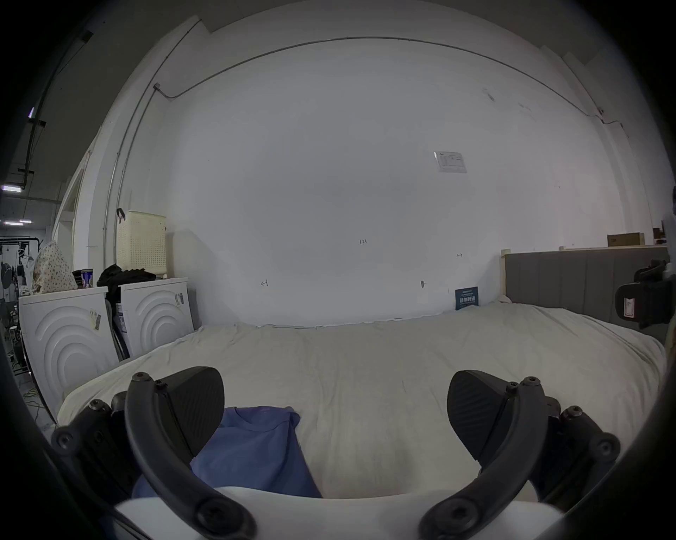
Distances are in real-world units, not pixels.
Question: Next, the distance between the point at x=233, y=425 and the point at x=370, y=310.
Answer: 96.8 cm

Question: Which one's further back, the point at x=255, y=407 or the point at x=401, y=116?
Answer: The point at x=401, y=116

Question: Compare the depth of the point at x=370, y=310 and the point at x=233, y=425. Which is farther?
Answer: The point at x=370, y=310

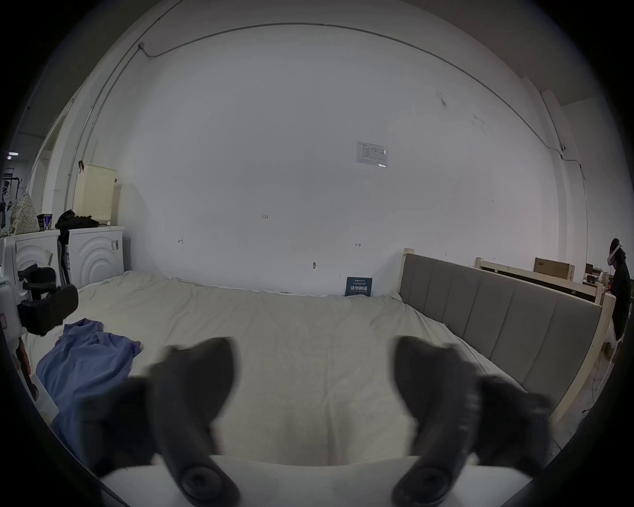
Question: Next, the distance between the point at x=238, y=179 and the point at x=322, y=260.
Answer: 77.2 cm

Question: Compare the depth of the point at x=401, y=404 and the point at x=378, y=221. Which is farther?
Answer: The point at x=378, y=221

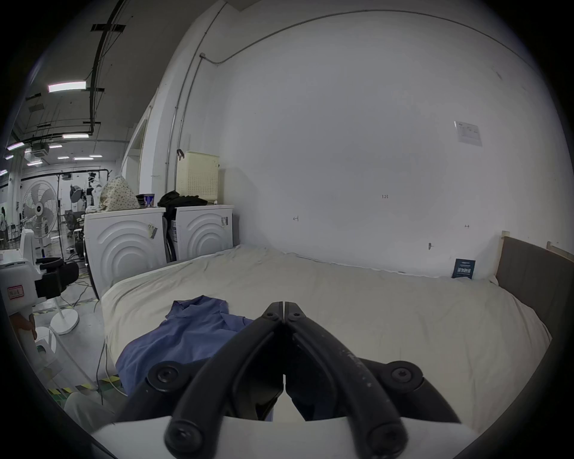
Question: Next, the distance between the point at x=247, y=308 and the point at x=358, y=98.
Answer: 145.1 cm

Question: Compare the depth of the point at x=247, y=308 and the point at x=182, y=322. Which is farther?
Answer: The point at x=247, y=308

